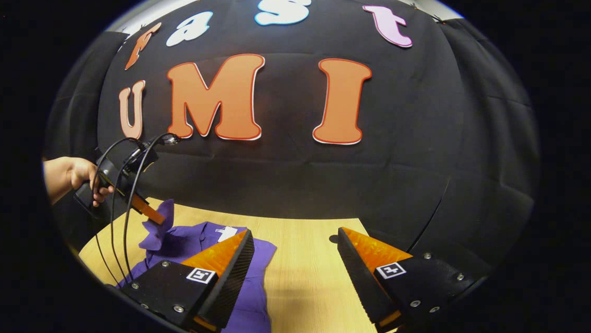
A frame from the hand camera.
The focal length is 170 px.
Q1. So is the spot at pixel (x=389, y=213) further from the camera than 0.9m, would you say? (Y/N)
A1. N

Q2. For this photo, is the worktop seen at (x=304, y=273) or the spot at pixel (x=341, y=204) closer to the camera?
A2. The worktop seen at (x=304, y=273)

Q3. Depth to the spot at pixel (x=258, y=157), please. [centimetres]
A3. 52.4cm

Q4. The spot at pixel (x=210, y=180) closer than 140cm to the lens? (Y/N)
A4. Y

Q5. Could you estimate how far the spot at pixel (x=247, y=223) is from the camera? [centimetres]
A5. 62.4cm

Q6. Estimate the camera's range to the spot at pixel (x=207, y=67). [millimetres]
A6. 368mm

